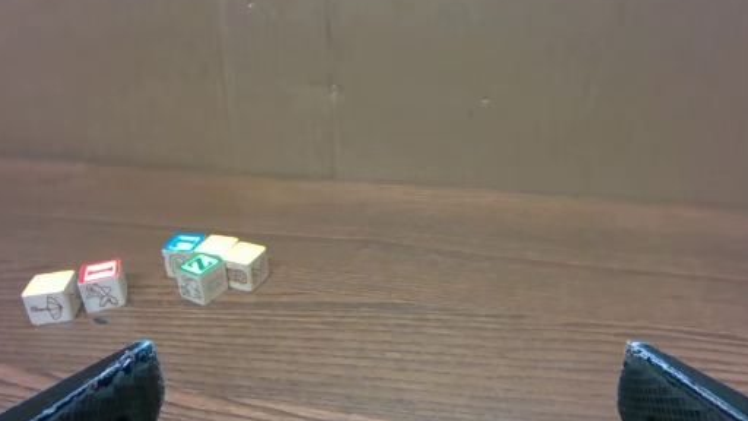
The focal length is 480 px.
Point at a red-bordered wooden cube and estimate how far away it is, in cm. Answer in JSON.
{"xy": [104, 290], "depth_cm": 39.4}
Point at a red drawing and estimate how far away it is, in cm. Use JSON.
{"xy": [56, 307], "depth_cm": 38.1}
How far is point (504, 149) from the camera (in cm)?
59.8
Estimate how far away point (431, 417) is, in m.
0.304
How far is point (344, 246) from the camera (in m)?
0.496
